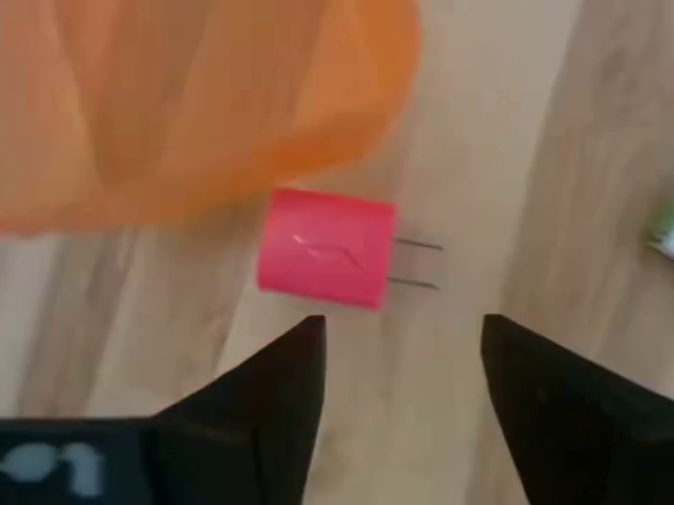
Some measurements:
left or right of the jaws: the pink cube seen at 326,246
left
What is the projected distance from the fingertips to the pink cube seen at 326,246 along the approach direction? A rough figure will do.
0.03 m
